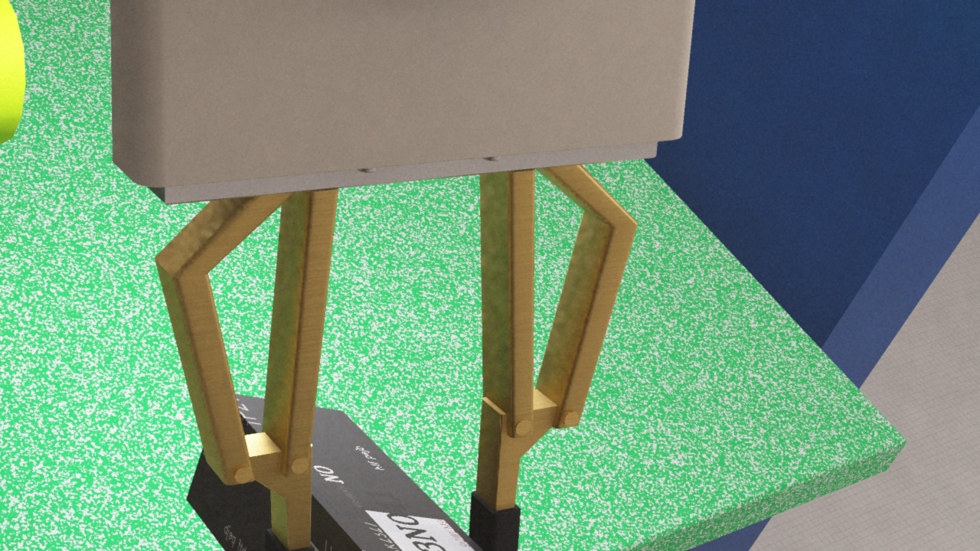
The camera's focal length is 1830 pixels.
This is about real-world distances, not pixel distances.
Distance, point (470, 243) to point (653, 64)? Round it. 0.62 m.
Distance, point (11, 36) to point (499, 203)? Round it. 0.39 m.
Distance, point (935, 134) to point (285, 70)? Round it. 1.01 m.
